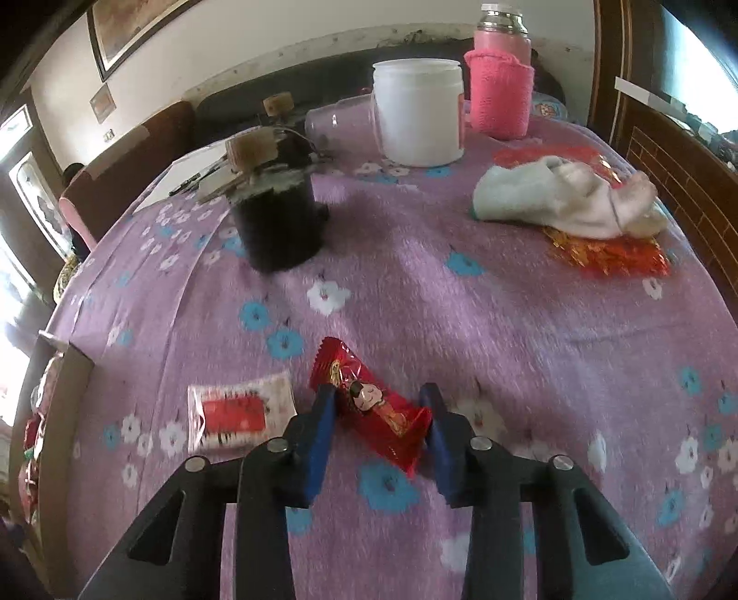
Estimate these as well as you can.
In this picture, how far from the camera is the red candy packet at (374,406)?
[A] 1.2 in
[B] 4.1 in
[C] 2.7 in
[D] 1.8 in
[B] 4.1 in
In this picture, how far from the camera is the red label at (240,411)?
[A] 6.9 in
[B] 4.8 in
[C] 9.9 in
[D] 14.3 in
[B] 4.8 in
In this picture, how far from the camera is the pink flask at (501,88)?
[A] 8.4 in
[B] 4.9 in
[A] 8.4 in
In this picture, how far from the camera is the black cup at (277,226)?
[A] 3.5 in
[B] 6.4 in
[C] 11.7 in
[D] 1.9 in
[B] 6.4 in
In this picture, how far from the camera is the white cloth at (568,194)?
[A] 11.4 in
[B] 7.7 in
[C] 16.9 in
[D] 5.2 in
[D] 5.2 in
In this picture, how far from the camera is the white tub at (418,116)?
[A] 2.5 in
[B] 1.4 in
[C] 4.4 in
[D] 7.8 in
[D] 7.8 in
